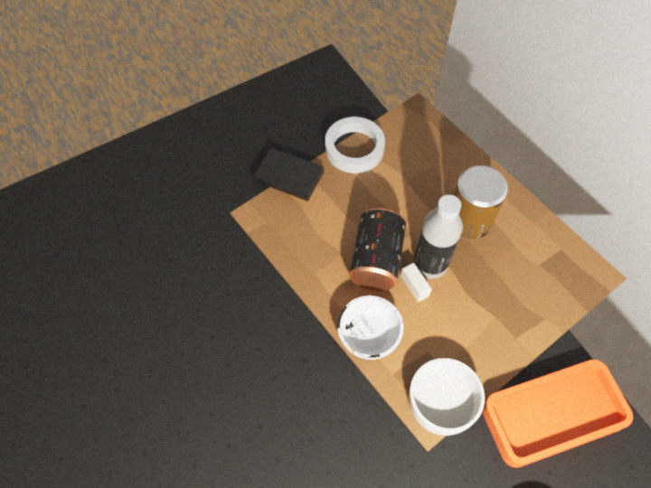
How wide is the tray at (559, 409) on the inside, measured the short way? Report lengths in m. 0.082 m
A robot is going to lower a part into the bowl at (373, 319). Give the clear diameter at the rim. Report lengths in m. 0.087 m
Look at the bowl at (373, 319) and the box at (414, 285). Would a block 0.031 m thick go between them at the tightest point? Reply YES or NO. YES
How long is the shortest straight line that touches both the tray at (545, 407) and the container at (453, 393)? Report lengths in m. 0.007 m
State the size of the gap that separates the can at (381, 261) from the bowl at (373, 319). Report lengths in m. 0.024 m
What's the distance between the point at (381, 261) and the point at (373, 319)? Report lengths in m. 0.093 m
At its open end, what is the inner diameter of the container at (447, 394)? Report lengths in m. 0.093 m
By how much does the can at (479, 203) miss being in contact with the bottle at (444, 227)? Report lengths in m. 0.038 m
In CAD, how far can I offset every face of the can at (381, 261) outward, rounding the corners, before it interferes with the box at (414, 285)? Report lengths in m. 0.006 m
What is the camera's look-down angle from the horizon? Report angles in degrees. 62 deg
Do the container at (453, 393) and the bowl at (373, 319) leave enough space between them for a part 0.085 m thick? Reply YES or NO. NO
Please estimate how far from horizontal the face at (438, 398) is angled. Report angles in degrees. 0 deg
